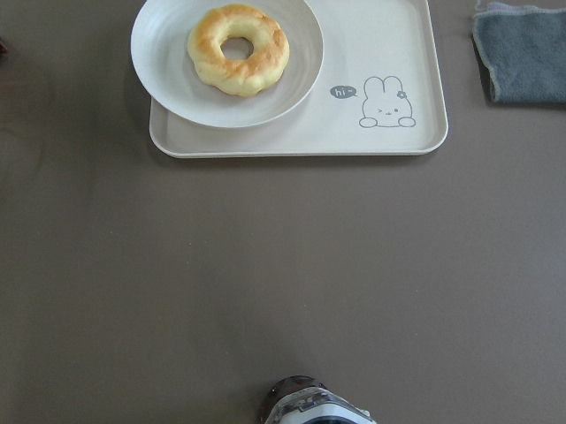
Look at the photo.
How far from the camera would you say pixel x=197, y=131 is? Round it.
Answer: 0.43m or so.
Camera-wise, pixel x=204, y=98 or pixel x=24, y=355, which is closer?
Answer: Pixel x=24, y=355 is closer to the camera.
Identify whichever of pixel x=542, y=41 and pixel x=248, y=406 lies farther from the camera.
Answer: Pixel x=542, y=41 is more distant.
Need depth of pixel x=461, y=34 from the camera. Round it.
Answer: Somewhere near 0.47m.
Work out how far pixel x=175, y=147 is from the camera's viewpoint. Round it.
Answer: Somewhere near 0.42m.
